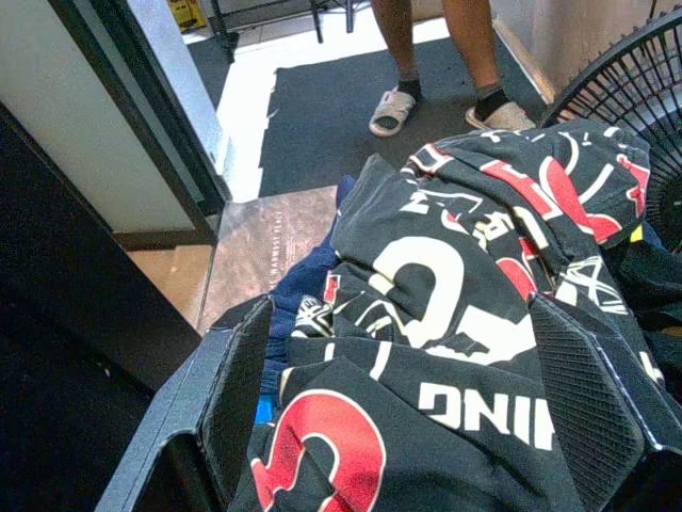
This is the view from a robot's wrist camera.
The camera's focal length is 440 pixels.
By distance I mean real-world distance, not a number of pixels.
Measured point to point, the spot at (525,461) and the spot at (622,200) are 17.4 cm apart.
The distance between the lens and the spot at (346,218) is 31.4 cm.
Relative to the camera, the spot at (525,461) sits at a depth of 15.6 cm.
